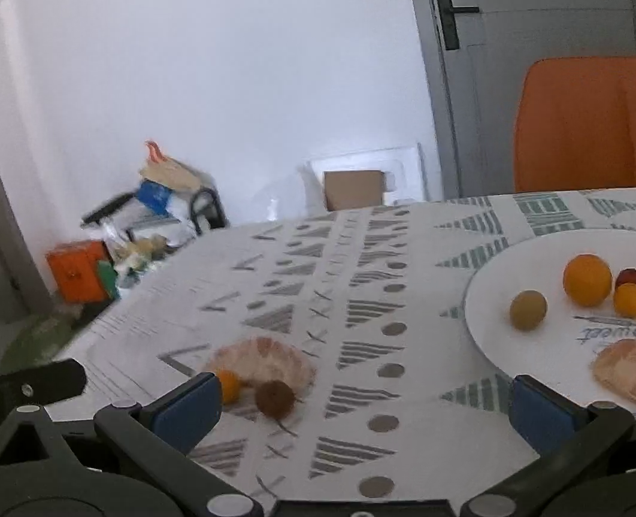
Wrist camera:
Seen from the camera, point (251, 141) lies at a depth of 189 cm.
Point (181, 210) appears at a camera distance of 185 cm.
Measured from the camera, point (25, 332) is 231 cm away.
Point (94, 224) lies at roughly 199 cm from the camera.
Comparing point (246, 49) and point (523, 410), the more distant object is point (246, 49).
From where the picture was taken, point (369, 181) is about 176 cm away.
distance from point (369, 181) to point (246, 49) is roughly 76 cm
